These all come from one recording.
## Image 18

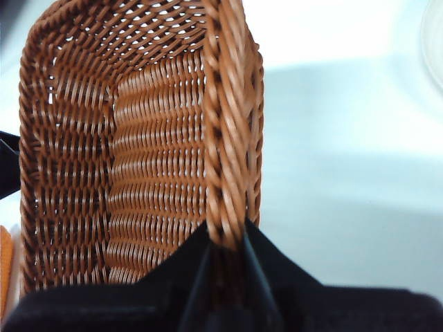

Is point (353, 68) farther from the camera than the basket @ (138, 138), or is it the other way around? point (353, 68)
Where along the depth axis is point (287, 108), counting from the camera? 33.5 cm
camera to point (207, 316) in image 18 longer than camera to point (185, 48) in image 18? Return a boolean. false
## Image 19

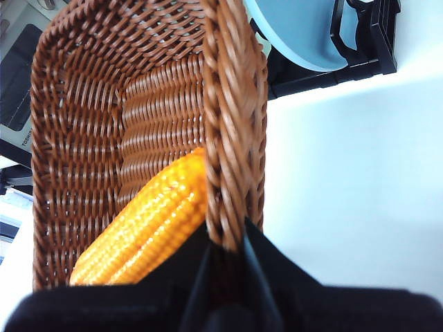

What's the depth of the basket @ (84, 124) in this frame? 25.2 cm
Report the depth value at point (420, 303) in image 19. 5.5 cm
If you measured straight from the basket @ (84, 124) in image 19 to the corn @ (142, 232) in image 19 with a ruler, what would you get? 15.0 cm
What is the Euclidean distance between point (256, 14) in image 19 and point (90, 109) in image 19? 21.2 cm
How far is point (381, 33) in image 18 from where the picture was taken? 32.2 cm
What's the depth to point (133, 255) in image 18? 23.4 cm
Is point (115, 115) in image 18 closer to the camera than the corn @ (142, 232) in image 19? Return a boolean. false
